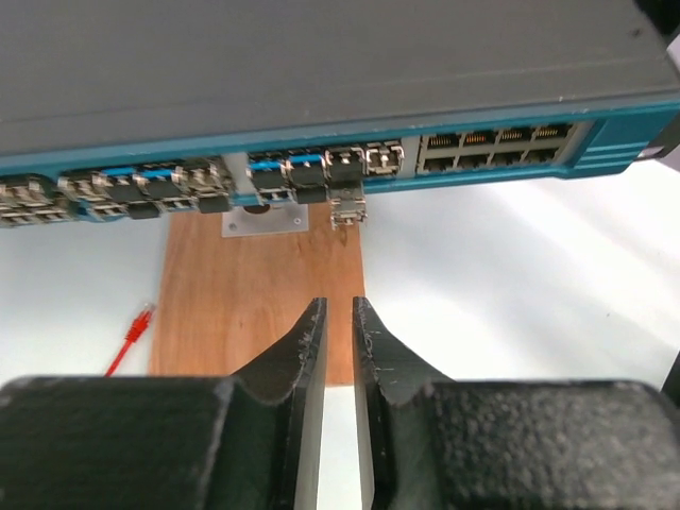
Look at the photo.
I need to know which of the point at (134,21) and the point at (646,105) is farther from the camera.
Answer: point at (134,21)
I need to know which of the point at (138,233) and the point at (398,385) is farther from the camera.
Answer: point at (138,233)
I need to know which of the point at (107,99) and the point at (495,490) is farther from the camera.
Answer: point at (107,99)
